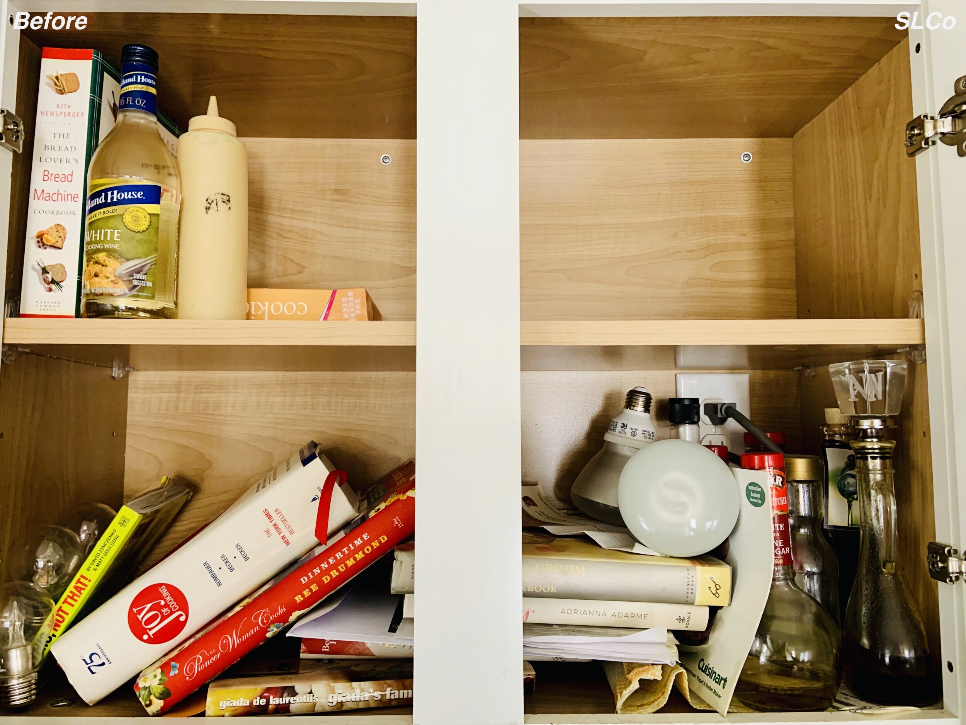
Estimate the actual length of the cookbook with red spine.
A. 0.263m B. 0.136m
A
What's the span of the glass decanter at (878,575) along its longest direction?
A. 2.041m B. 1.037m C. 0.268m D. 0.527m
C
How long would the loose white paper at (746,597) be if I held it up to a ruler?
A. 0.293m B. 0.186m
B
